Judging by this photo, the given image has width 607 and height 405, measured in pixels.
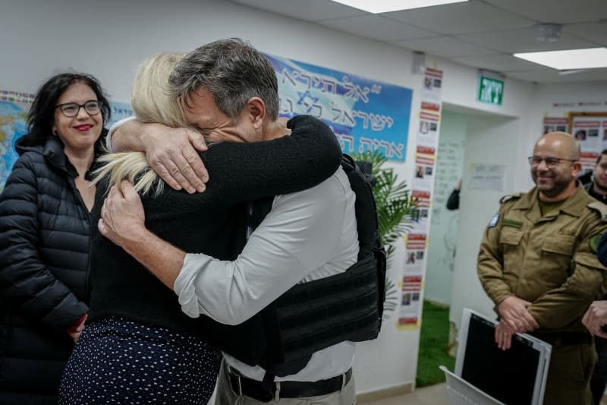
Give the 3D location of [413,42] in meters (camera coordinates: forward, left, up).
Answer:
(4.07, -0.78, 1.13)

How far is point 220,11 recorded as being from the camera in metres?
3.35

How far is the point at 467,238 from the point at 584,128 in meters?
1.46

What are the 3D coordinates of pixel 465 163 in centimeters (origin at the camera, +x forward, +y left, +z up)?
(576, -163, 39)

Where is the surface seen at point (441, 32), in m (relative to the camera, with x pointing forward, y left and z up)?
(3.72, -0.89, 1.10)

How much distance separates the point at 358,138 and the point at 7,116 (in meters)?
2.29

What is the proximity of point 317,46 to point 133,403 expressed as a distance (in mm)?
3064

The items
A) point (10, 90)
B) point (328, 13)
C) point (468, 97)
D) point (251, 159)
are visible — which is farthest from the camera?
point (468, 97)

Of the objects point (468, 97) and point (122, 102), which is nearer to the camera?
point (122, 102)

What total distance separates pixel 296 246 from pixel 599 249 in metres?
1.75

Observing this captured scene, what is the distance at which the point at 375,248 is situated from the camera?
5.00ft

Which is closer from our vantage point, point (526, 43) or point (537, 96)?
point (526, 43)

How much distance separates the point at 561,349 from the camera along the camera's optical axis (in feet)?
9.61

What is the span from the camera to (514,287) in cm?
311

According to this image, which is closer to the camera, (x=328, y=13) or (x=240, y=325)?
(x=240, y=325)

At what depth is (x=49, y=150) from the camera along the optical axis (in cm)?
225

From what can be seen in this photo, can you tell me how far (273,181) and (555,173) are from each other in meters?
2.36

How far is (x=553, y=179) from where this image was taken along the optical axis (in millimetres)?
3057

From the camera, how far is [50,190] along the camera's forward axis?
222cm

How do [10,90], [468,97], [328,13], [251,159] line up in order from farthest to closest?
[468,97], [328,13], [10,90], [251,159]

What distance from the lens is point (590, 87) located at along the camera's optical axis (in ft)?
16.9

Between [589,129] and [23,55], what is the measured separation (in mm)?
4639

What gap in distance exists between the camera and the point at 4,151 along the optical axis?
2.80m
